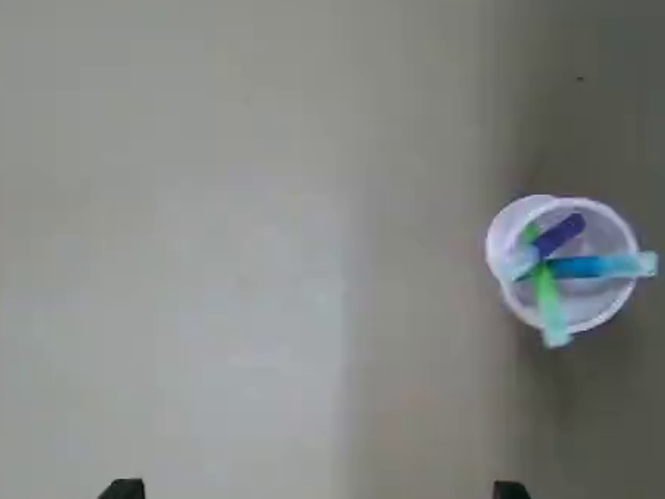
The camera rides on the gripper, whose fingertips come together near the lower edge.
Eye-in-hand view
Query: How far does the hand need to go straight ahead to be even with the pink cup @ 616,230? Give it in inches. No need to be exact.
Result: 10 in along the approach axis.
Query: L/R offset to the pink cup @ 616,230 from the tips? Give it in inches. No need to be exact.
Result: It comes to 7 in right.
